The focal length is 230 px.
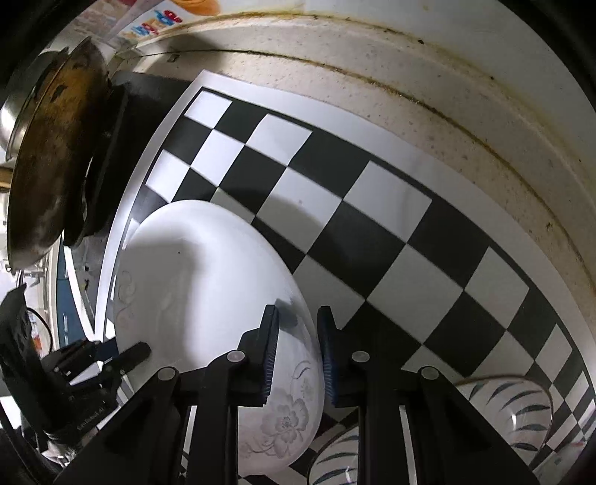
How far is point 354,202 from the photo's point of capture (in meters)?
0.129

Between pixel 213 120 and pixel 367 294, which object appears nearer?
pixel 367 294

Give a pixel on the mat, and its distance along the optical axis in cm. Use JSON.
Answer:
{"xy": [372, 224], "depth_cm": 12.6}

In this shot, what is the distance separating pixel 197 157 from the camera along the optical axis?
0.169 m

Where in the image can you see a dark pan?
(48,160)

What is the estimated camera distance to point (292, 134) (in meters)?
0.143

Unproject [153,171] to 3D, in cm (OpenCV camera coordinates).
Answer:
(-14.1, -8.0, 18.5)

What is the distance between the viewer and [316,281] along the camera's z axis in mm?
136

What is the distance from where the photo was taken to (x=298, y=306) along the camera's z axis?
0.369 ft

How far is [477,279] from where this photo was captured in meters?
0.103

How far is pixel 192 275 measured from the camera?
0.164m

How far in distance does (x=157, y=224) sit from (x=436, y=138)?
203 mm

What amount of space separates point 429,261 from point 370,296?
40 mm

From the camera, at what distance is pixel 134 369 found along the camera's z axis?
165 millimetres

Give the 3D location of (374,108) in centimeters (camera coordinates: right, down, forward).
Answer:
(5.2, -9.5, 12.3)

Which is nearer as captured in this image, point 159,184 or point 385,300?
point 385,300

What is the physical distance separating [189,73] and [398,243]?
0.920ft

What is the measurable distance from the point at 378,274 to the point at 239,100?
172 millimetres

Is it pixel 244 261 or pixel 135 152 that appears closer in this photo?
pixel 244 261
